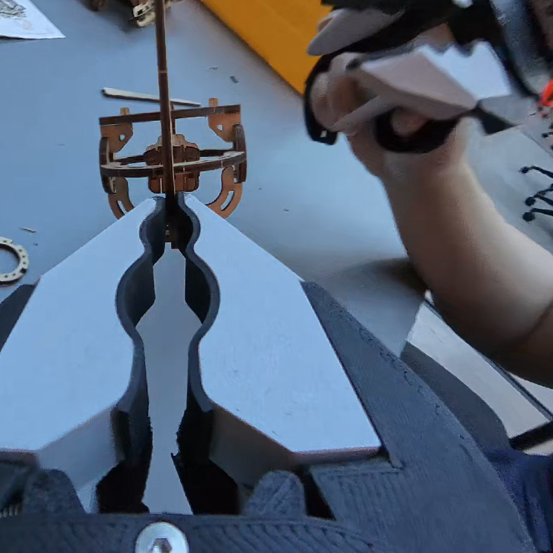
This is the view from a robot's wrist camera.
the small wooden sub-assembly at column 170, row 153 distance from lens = 0.13 meters.
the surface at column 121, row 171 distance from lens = 0.14 meters.
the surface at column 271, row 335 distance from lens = 0.09 meters.
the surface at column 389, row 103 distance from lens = 0.18 meters.
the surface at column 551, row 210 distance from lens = 3.83 meters.
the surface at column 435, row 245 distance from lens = 0.39 meters.
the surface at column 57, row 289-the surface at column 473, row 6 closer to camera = The surface at column 57, row 289.
